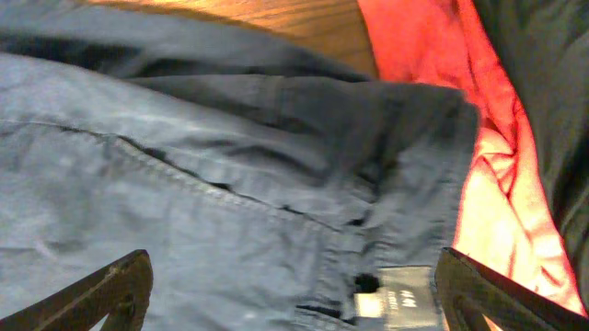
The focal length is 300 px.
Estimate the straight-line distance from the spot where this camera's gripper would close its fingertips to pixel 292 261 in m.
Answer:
0.119

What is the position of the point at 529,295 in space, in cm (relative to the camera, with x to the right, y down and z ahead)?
(4.9, 2.7, 6.1)

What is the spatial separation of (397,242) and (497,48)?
0.130 meters

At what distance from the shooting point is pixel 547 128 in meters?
0.173

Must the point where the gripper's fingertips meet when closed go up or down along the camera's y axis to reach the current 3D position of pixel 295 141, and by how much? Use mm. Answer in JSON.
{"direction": "up", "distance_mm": 50}

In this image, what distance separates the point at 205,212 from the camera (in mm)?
214

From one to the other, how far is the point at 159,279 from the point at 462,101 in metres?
0.240

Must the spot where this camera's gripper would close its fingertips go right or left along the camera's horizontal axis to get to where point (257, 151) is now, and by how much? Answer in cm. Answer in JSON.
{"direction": "left", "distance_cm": 2.2}

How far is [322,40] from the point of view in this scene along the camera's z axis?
202mm

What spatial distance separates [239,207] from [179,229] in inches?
1.95

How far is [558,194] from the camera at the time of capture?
18.3 centimetres

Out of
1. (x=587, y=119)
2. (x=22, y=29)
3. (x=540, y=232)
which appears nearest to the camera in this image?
(x=587, y=119)

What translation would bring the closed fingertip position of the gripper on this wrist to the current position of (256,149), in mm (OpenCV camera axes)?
(-23, -45, 102)

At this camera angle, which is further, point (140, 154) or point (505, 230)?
point (140, 154)

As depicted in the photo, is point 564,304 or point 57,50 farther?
point 57,50

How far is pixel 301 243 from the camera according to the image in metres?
0.207

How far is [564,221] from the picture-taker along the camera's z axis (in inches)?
7.18

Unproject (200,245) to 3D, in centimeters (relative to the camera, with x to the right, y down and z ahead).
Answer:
(-6.6, 5.9, 21.6)

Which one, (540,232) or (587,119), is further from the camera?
(540,232)

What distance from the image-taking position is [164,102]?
0.199m

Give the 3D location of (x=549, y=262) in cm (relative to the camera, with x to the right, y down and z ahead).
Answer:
(16.8, 6.4, 19.2)

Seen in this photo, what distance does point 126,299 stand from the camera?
81mm

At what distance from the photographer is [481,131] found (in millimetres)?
183

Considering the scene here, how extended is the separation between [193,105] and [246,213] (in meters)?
0.082

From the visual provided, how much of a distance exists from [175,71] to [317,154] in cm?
11.6

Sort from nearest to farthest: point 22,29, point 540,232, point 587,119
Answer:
point 587,119, point 540,232, point 22,29

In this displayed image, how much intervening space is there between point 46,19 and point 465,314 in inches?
11.65
